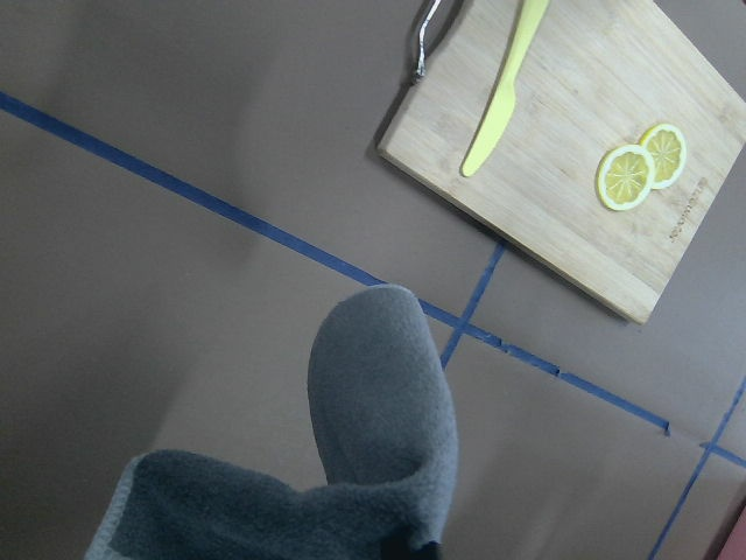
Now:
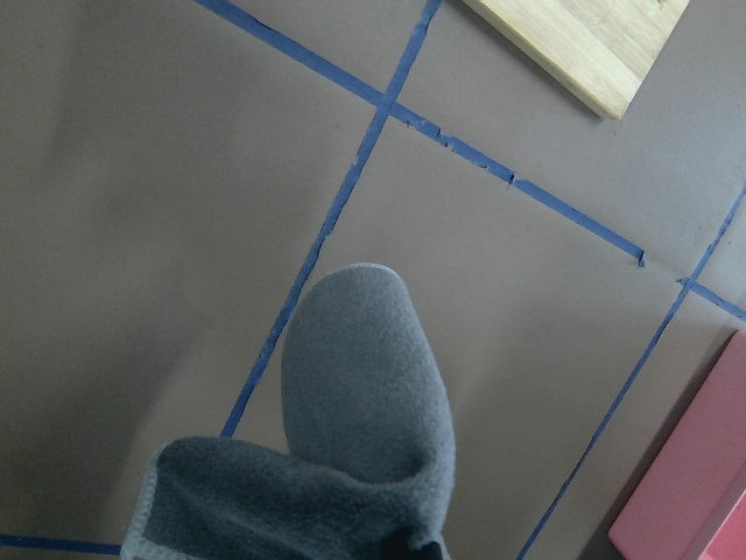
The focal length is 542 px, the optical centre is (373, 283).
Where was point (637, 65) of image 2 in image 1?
[656, 284]
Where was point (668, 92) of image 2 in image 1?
[682, 297]
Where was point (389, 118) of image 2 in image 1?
[463, 335]
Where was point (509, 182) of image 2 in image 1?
[556, 375]
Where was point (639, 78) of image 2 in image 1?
[658, 293]
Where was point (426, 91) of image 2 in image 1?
[491, 313]
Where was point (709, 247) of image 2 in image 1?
[725, 416]
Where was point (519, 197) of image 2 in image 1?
[563, 386]
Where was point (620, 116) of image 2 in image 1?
[645, 321]
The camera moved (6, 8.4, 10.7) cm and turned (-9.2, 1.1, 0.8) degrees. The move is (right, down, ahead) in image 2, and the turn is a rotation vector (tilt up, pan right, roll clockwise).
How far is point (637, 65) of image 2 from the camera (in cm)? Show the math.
Same point in image 1: (656, 284)
Lens distortion: small
With the camera's turn undone = (656, 284) rotated by (9.2, -1.1, -0.8) degrees = (646, 193)
Disparity in y = 193 - 65 = 128 px
Pixels from centre = 193 - 283 = -90 px
Depth = (focal length · move down - pixels from centre · move ahead) / disparity = (542 · 8.4 - (-90) · 10.7) / 128 = (4552.8 - (-963)) / 128 = 5515.8 / 128 = 43.1 cm
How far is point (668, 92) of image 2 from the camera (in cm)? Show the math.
Same point in image 1: (682, 297)
Lens distortion: small
With the camera's turn undone = (682, 297) rotated by (9.2, -1.1, -0.8) degrees = (671, 206)
Disparity in y = 206 - 92 = 114 px
Pixels from centre = 206 - 283 = -77 px
Depth = (focal length · move down - pixels from centre · move ahead) / disparity = (542 · 8.4 - (-77) · 10.7) / 114 = (4552.8 - (-823.9)) / 114 = 5376.7 / 114 = 47.2 cm
